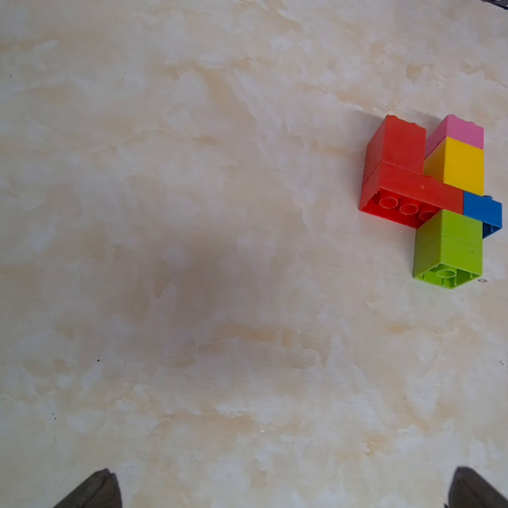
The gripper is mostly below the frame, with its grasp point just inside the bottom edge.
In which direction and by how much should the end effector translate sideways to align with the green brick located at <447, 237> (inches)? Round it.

right by 4 in

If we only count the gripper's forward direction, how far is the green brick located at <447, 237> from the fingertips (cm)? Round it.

16 cm

